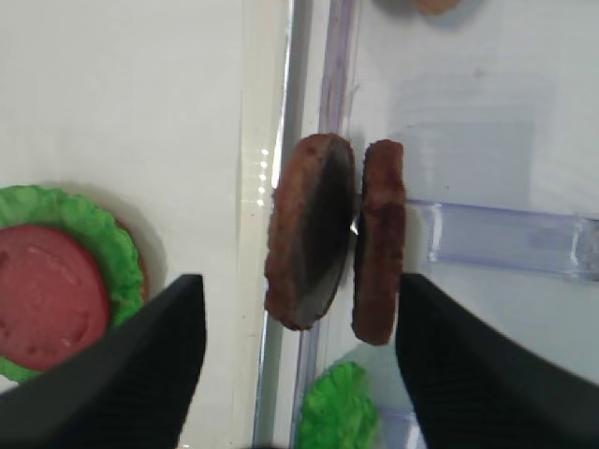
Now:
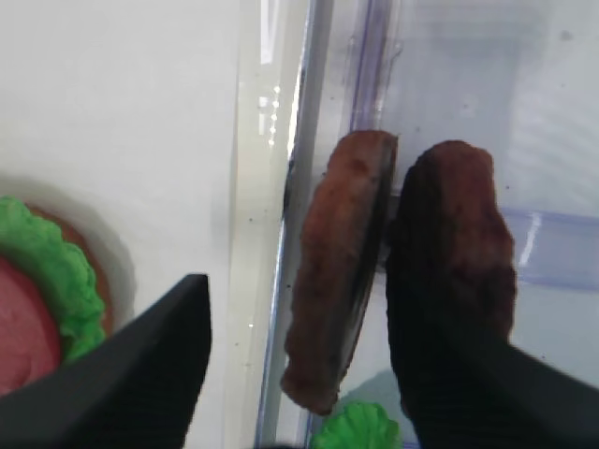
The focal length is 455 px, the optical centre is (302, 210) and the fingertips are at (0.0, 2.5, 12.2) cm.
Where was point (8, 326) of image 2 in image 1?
[74, 290]
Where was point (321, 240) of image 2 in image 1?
[283, 194]
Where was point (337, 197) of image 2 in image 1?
[293, 168]
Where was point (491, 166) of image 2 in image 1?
[401, 151]
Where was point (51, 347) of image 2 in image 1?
[103, 308]
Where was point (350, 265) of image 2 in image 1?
[301, 210]
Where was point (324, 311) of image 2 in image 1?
[285, 240]
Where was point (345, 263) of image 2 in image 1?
[298, 208]
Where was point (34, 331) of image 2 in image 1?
[92, 294]
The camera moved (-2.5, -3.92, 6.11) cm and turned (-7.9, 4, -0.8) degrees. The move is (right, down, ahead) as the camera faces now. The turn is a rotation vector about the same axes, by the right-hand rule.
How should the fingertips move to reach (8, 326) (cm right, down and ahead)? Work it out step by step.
Same point in image 1: (74, 290)
Lens distortion: small
Without the rotation = (74, 290) rotated by (7.9, -4, 0.8) degrees = (36, 225)
Parallax in y = 225 - 326 = -101 px
Pixels from centre = 225 - 210 = 15 px
Depth = (focal length * move down - pixels from centre * move ahead) / parallax = (455 * (-3.92) - 15 * 6.11) / (-101) = (-1783.6 - 91.65) / (-101) = -1875.25 / (-101) = 18.6 cm
Right of the camera ~ -11.9 cm
Down from the camera ~ 4.7 cm
Offset = (right, down, depth) - fingertips = (-11.9, 4.7, 18.6) - (0.0, 2.5, 12.2) = (-11.9, 2.2, 6.4) cm
Between the fingers? no
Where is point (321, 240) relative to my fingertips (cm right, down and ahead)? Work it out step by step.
Same point in image 1: (283, 194)
Lens distortion: small
Without the rotation = (283, 194) rotated by (7.9, -4, 0.8) degrees = (251, 130)
Parallax in y = 130 - 240 = -110 px
Pixels from centre = 130 - 210 = -80 px
Depth = (focal length * move down - pixels from centre * move ahead) / parallax = (455 * (-3.92) - (-80) * 6.11) / (-110) = (-1783.6 - (-488.8)) / (-110) = -1294.8 / (-110) = 11.8 cm
Right of the camera = (x - centre x) * depth / focal length = (321 - 302) * 11.8 / 455 = 0.5 cm
Down from the camera = (y - centre y) * depth / focal length = (240 - 210) * 11.8 / 455 = 0.8 cm
Offset = (right, down, depth) - fingertips = (0.5, 0.8, 11.8) - (0.0, 2.5, 12.2) = (0.5, -1.7, -0.4) cm
Between the fingers? no
